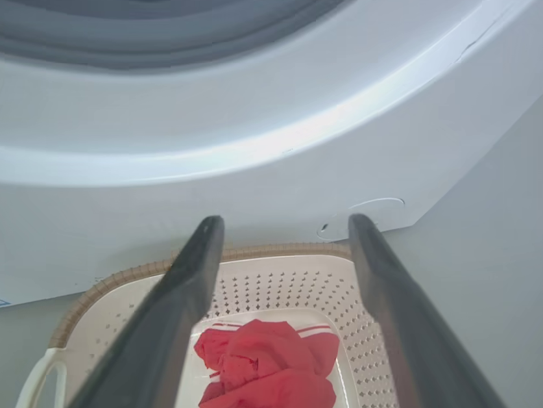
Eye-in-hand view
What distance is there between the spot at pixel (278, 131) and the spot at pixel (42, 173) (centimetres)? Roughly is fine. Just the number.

17

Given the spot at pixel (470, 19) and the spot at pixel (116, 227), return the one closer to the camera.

spot at pixel (470, 19)

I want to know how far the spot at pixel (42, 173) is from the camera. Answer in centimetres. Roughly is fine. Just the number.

23

